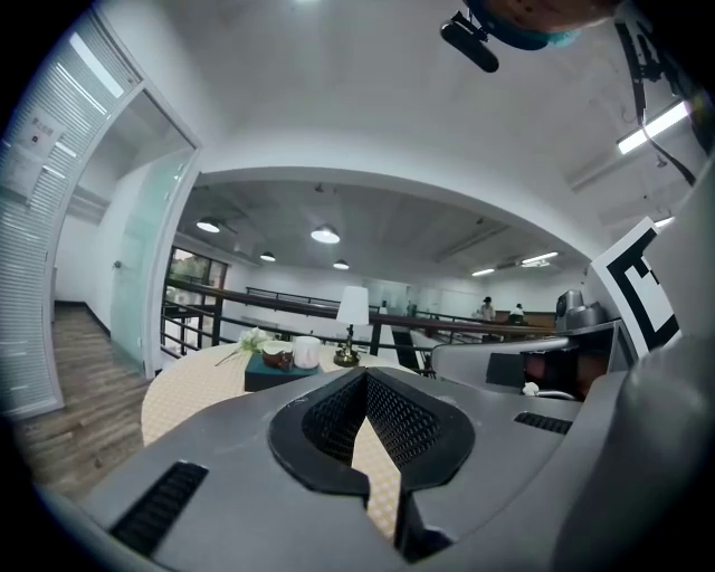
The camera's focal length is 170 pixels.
Q1. How far off is the surface at (x=389, y=164) from whoever took this picture? A rough figure will do.
A1. 1.3 m

Q2. Which is farther from the spot the photo was taken from, the surface at (x=250, y=143) or the surface at (x=381, y=412)?
A2. The surface at (x=250, y=143)

Q3. Range to the surface at (x=336, y=332)? A rough figure will do.
A3. 5.4 m

Q4. If I'm looking through this camera, how far away is the surface at (x=349, y=144)? A rough figure will do.
A4. 1.3 m

